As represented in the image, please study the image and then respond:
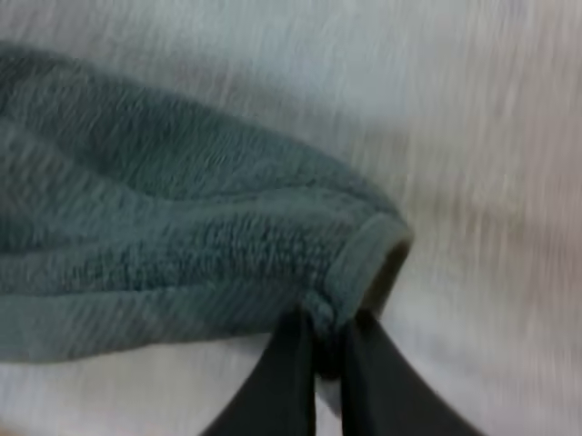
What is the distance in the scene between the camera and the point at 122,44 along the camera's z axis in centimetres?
33.4

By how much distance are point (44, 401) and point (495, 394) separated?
0.881 ft

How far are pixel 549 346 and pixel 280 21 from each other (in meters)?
0.24

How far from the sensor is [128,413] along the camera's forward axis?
13.25 inches

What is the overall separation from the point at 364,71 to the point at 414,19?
3.9 centimetres

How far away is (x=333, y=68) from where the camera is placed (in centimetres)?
31.7

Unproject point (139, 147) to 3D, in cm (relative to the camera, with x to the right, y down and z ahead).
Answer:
(-8.8, -4.4, 30.9)

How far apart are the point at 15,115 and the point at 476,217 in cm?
25.9

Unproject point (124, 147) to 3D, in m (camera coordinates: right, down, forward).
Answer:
(-0.096, -0.044, 0.308)

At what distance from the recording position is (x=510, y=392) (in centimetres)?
30.9

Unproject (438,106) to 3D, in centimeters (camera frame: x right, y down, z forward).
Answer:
(7.8, -6.7, 30.9)

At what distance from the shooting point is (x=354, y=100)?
1.037 ft

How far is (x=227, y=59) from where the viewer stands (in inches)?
12.83

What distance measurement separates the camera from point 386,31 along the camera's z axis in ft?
1.02

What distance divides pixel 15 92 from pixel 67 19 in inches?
2.47

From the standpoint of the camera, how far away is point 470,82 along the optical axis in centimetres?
30.6

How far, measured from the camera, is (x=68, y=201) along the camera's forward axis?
29.9 centimetres

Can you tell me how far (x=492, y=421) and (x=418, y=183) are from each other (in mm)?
139
